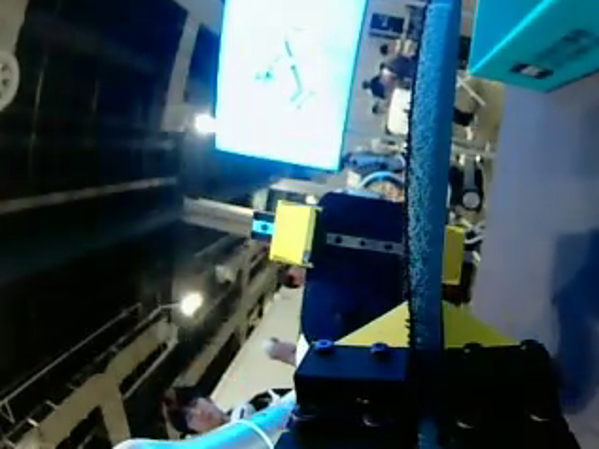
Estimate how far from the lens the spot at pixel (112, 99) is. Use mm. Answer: The camera is separated from the spot at pixel (112, 99) by 4332 millimetres.
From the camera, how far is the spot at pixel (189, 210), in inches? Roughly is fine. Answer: The z-distance from the camera to the spot at pixel (189, 210) is 242 inches.
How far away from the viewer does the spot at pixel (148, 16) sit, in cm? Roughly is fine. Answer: The z-distance from the camera to the spot at pixel (148, 16) is 433 centimetres.
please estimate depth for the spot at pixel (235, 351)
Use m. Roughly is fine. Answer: In camera coordinates, the spot at pixel (235, 351) has a depth of 6.76 metres.
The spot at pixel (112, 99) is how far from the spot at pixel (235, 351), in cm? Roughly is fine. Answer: The estimated distance from the spot at pixel (112, 99) to the spot at pixel (235, 351) is 447 centimetres.
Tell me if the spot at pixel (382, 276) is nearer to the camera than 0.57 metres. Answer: Yes
